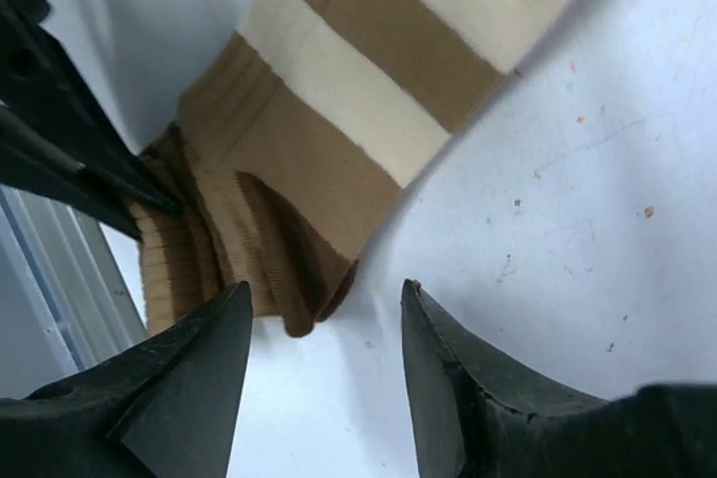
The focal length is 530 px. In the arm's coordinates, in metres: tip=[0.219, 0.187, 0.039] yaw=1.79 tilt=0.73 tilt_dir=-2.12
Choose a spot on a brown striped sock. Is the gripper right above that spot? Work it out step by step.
Brown striped sock: at (387, 22)
Spot straight below the gripper: (381, 255)
Offset right in the image ~ 0.005 m
Offset up in the image ~ 0.073 m
Image right, in the arm's axes = (cos(yaw), sin(yaw)) = (cos(1.79), sin(1.79)) = (-0.217, 0.976)
Image up, in the arm's axes = (-sin(yaw), cos(yaw)) = (-0.976, -0.217)
Move = offset right * image right + offset up * image up = 0.005 * (-0.217, 0.976) + 0.073 * (-0.976, -0.217) = (-0.072, -0.011) m
New position = tip + move = (0.219, 0.187) + (-0.072, -0.011) = (0.147, 0.176) m
Distance to move = sqrt((-0.072)**2 + (-0.011)**2) = 0.073 m
Lined up (within 0.02 m)? 0.073 >= 0.02, so no
